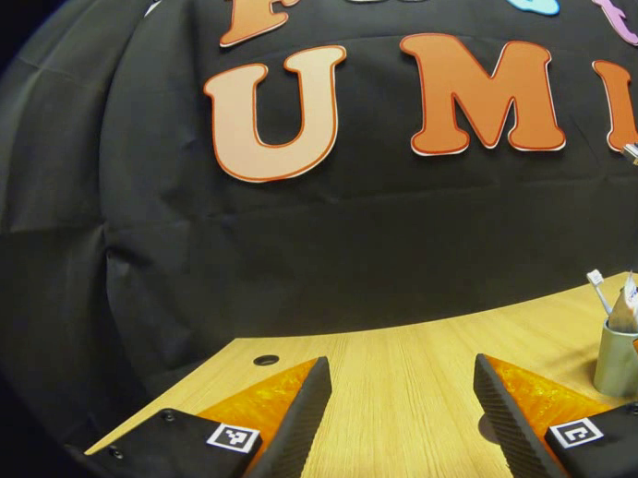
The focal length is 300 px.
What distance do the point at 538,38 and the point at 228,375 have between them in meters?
1.059

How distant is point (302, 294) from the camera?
2.002ft

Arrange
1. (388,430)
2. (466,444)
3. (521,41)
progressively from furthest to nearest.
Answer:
(521,41) → (388,430) → (466,444)

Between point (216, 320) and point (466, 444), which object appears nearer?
point (466, 444)

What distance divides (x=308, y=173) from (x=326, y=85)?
0.199m

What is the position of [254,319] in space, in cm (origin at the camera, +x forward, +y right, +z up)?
(63.6, -15.3, -20.2)

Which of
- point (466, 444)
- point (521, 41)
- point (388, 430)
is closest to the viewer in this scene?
point (466, 444)

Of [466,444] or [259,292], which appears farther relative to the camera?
[259,292]

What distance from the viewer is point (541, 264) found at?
53.0 cm

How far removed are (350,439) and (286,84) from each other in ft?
2.225

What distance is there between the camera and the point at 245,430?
2.92 inches

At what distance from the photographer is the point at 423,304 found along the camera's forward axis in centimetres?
58.7

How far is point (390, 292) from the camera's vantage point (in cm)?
58.6

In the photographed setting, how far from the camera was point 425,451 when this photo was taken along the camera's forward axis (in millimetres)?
250

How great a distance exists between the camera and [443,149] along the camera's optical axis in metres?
0.500

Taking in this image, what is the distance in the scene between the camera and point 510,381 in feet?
0.292

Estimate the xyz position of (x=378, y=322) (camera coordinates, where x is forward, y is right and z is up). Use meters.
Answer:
(0.606, 0.121, -0.206)

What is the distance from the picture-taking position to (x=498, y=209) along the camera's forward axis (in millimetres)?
519

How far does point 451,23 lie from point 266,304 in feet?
2.624

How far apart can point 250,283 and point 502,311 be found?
57.3cm

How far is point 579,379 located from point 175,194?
84.7cm

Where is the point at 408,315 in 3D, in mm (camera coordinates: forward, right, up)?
(595, 186, -189)

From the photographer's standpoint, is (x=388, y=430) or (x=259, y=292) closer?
(x=388, y=430)
